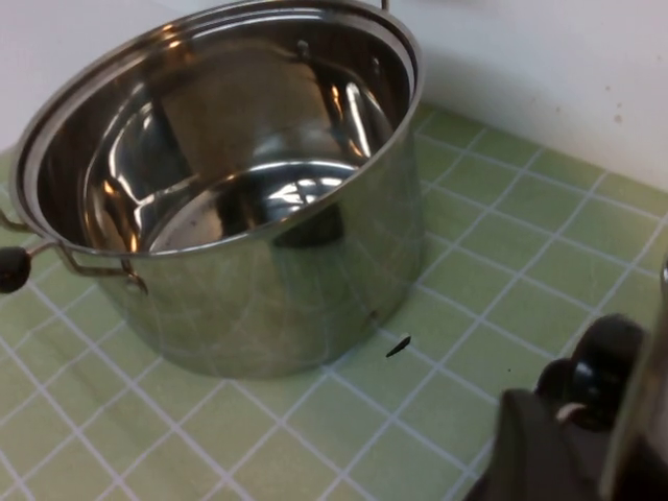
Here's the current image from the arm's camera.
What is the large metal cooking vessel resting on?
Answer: A tiled surface
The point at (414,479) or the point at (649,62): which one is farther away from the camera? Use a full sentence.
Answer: Checking the point at (414,479) against the point at (649,62), the farther from the camera turns out to be the point at (649,62).
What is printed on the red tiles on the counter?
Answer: The tiles are green and plain.
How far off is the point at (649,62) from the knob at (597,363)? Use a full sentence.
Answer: The real-world distance between the knob at (597,363) and the point at (649,62) is approximately 0.26 m.
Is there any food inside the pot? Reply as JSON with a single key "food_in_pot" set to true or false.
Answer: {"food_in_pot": false}
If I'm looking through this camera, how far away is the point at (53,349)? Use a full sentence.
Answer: The point at (53,349) appears at a camera distance of 0.44 m.
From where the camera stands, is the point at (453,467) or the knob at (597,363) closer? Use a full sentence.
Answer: Measured from the camera, the closer of the point at (453,467) and the knob at (597,363) is the knob at (597,363).
